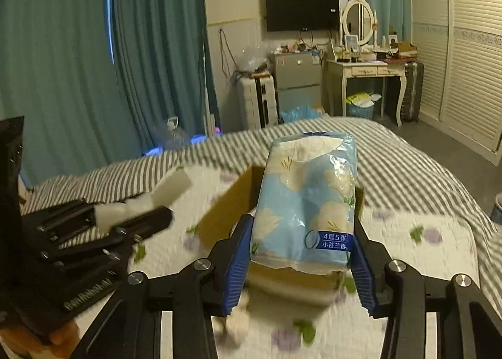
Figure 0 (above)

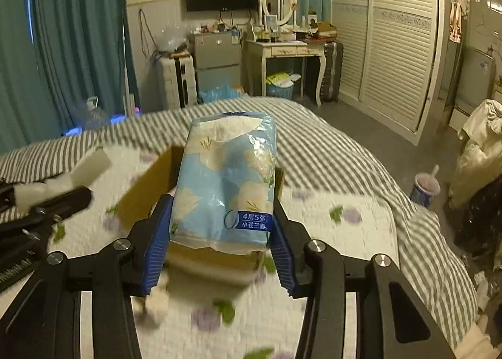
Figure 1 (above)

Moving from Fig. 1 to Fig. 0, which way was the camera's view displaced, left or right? left
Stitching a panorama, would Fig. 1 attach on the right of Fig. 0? yes
